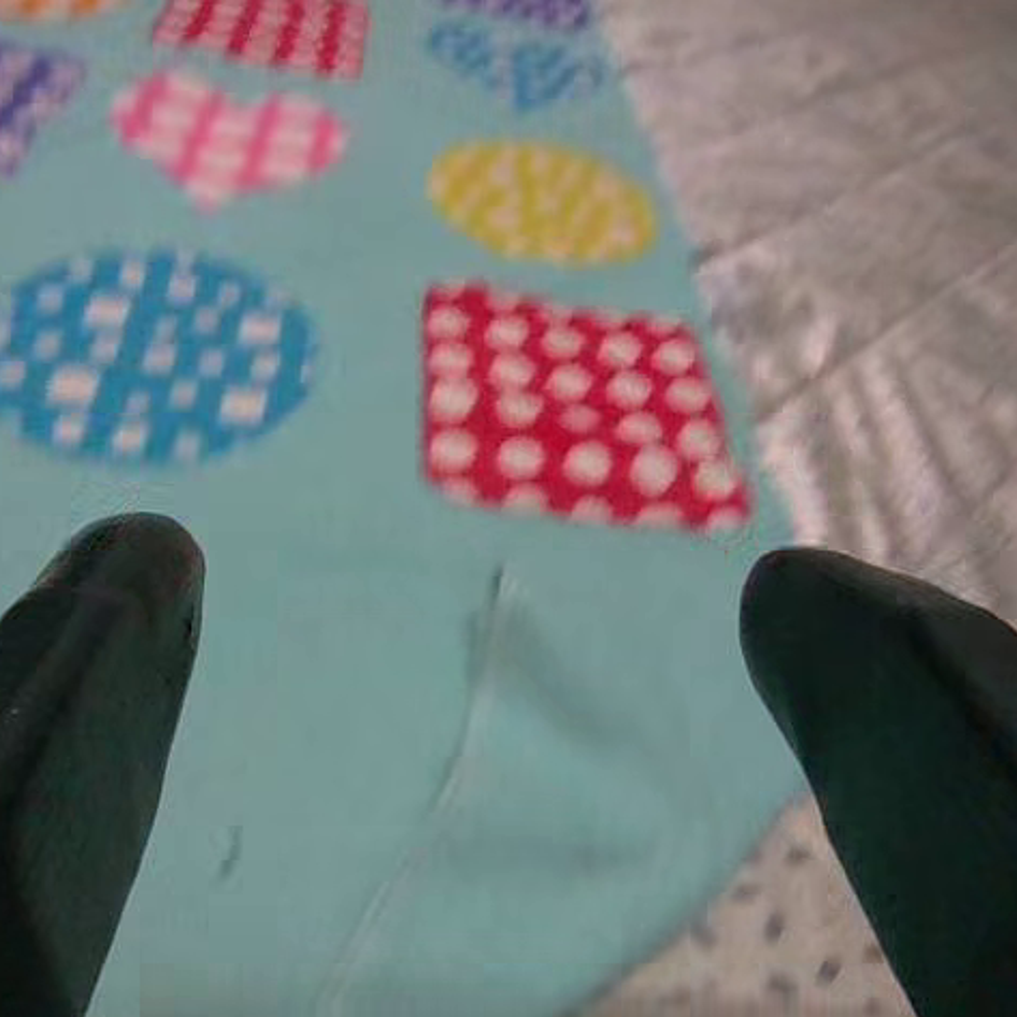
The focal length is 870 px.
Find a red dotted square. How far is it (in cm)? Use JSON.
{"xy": [575, 413], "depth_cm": 36.8}
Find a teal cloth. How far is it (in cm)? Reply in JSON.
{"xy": [446, 805], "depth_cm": 24.1}
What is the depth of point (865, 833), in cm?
7.9
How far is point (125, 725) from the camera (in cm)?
7.6
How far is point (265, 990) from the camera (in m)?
0.206
